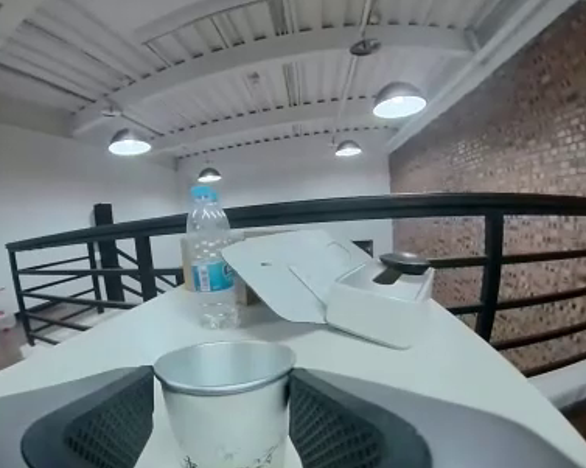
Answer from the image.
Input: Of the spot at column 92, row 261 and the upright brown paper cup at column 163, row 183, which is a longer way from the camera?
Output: I can't answer that: there isn't an upright brown paper cup in the photo.
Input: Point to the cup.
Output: column 226, row 439
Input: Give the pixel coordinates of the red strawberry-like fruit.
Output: The camera can't see the red strawberry-like fruit from here.
